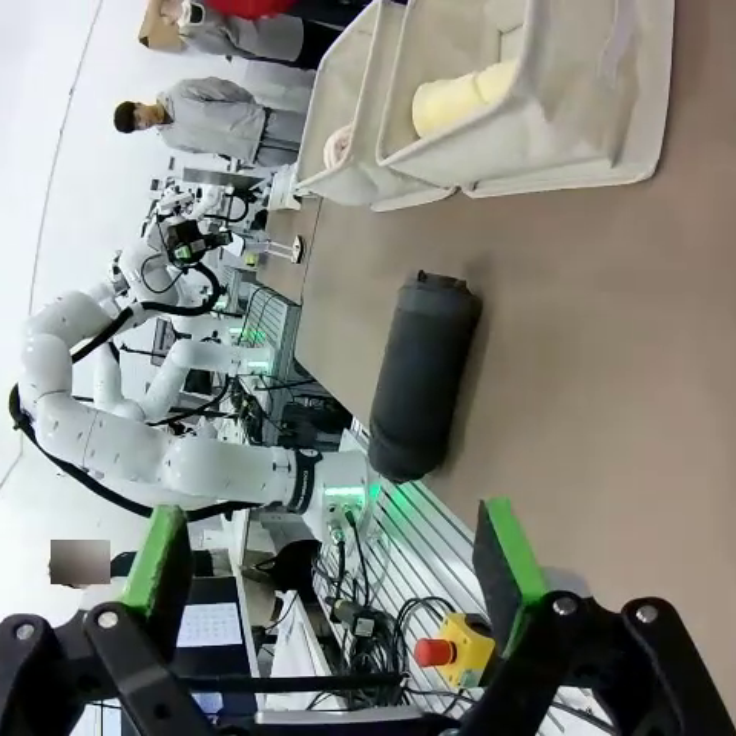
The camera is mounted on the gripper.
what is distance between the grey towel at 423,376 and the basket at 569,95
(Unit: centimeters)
28.9cm
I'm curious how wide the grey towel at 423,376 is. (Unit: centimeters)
8.0cm
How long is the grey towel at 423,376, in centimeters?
21.0cm
